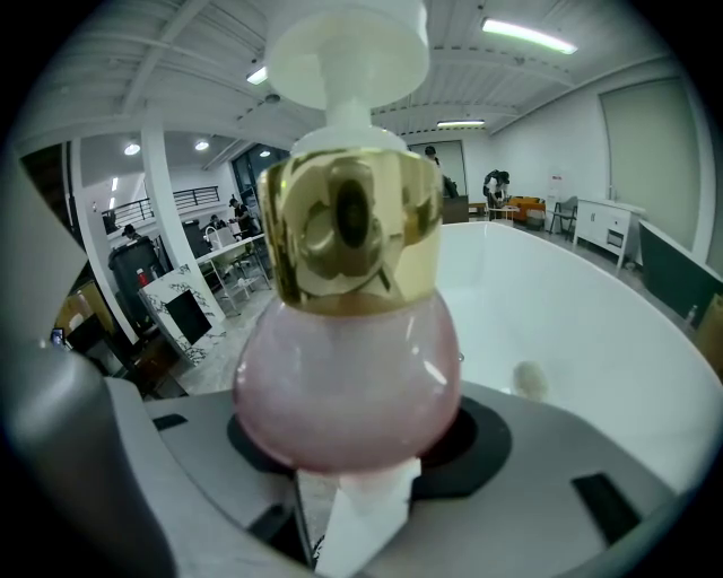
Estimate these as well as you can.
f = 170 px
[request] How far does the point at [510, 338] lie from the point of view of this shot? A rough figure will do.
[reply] 0.7 m
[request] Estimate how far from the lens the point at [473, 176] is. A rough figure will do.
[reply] 4.2 m
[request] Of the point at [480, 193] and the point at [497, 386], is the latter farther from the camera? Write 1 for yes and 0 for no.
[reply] 0
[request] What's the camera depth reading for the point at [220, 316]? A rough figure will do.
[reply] 1.7 m
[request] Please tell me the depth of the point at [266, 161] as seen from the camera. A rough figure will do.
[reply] 5.5 m
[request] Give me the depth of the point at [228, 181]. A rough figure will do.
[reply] 5.9 m
